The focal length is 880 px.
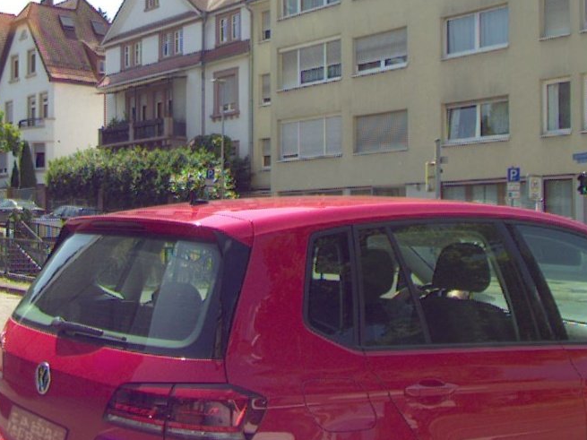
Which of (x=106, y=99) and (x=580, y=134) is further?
(x=106, y=99)

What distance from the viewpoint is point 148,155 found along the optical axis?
41.2m

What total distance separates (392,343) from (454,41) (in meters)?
31.7

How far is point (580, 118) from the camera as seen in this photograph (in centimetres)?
3020

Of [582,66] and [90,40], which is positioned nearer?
[582,66]

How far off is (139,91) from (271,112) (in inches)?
537

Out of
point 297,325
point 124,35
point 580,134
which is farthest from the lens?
point 124,35

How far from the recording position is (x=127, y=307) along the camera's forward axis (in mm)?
2615

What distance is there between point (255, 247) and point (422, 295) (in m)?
1.10

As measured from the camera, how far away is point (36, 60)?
189 feet

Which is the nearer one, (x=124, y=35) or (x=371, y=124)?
(x=371, y=124)

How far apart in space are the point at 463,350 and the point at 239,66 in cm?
4171

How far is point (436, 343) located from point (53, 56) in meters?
57.8

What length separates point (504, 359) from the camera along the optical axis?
342 cm

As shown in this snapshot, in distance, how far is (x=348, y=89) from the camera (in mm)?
36123

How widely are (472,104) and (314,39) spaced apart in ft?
25.9

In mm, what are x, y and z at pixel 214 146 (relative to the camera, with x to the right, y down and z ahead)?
(-3886, -3449, 43219)

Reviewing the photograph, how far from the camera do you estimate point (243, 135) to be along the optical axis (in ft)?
144

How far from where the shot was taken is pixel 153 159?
40915 mm

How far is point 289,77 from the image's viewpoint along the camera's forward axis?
127 feet

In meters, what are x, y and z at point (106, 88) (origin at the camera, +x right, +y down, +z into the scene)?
(-11.09, -7.60, 51.72)

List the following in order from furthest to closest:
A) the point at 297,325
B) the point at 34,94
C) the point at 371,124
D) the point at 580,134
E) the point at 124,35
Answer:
1. the point at 34,94
2. the point at 124,35
3. the point at 371,124
4. the point at 580,134
5. the point at 297,325

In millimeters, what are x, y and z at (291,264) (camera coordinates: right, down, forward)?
(-17, 140, 2977)
